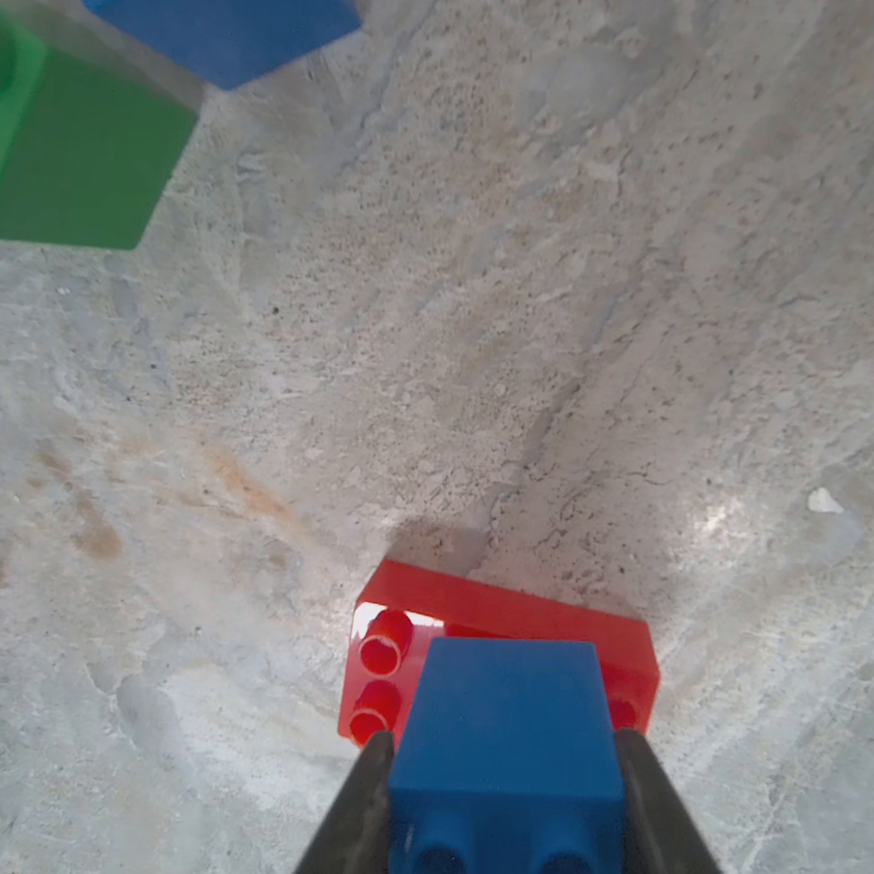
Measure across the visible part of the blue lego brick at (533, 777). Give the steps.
Actual size ≈ 2.8 cm
Opposite edges: (390, 777), (621, 777)
Size in pixels = 621 − 390 = 231 px
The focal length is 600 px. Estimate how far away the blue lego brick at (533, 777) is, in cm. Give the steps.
Depth = focal length × actual size / size in pixels = 600 × 2.8 / 231 = 7.3 cm
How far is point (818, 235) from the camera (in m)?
0.119
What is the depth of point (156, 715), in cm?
15.6
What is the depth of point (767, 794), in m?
0.144
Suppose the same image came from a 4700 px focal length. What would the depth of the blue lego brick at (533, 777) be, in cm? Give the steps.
Depth = focal length × actual size / size in pixels = 4700 × 2.8 / 231 = 57.0 cm
